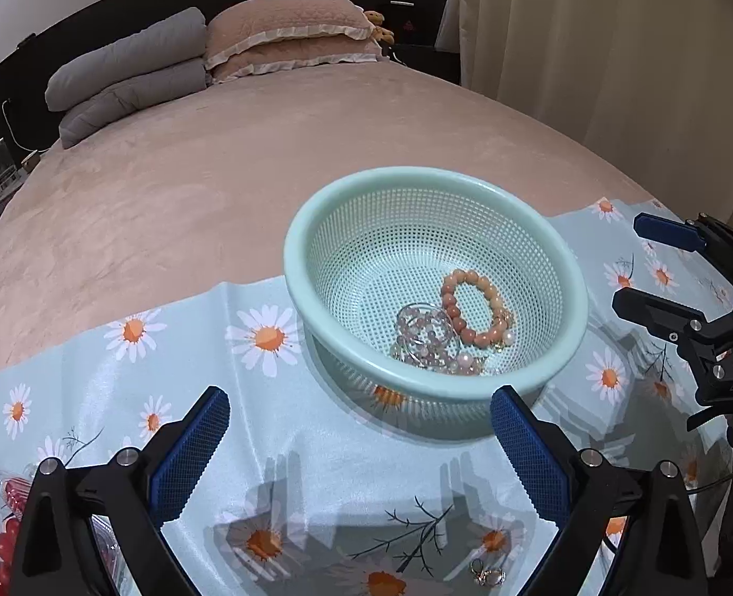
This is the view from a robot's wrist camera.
The picture puts the mint basket at pixel (300, 249) at a depth of 19.5 centimetres.
Along the camera's viewing axis, the spot at (558, 191) is 40.9 centimetres out.
The segment joining the spot at (558, 191) and the mint basket at pixel (300, 249) has a length of 41.5 centimetres.
The spot at (364, 138) sits 47.8 centimetres from the camera.
The 3D distance between the spot at (373, 18) and the spot at (403, 341) comes to 170.9 centimetres.
Between the spot at (373, 18) and the spot at (313, 510), the lens is nearest to the spot at (313, 510).
The real-world distance between the spot at (174, 294) and the spot at (367, 152) is approximately 33.0 centimetres.
Along the camera's viewing axis, the spot at (174, 294) is 25.7 centimetres out.
